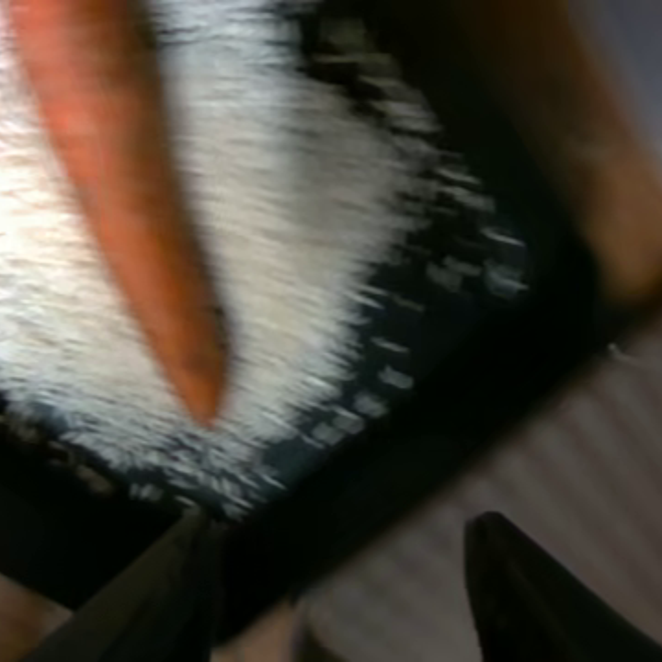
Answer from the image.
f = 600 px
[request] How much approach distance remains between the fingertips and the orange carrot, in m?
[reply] ~0.089 m.
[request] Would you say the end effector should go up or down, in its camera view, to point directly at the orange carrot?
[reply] Up.
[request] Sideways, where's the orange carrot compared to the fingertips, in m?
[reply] 0.060 m to the left.
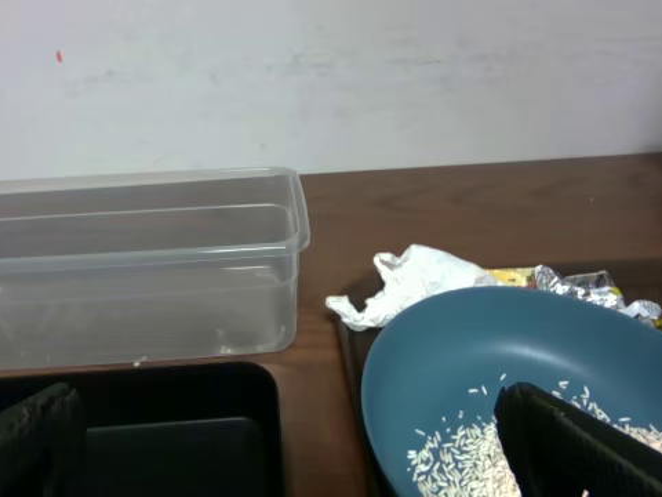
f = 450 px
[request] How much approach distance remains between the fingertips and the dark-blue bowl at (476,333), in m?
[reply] ~0.182 m.
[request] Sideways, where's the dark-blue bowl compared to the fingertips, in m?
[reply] 0.130 m to the right.
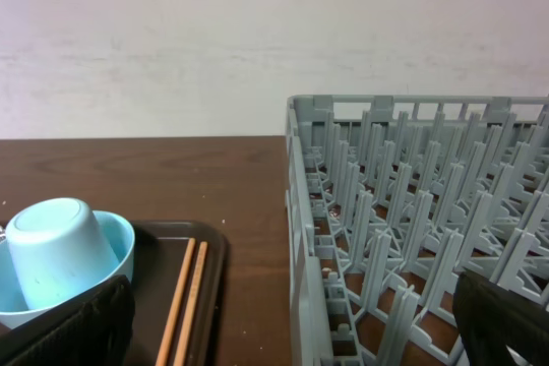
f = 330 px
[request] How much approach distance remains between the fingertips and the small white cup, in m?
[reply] ~0.128 m.
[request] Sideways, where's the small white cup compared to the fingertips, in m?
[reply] 0.169 m to the left.
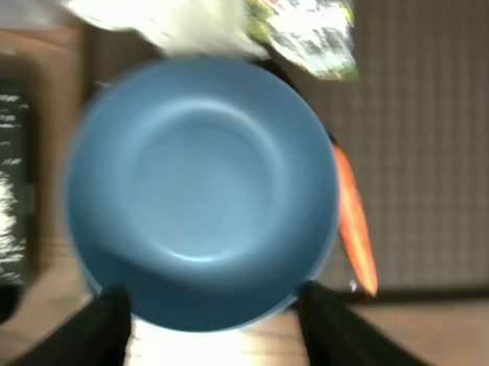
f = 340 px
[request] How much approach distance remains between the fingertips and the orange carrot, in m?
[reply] ~0.166 m.
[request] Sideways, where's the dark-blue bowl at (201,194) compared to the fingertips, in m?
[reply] 0.009 m to the left.
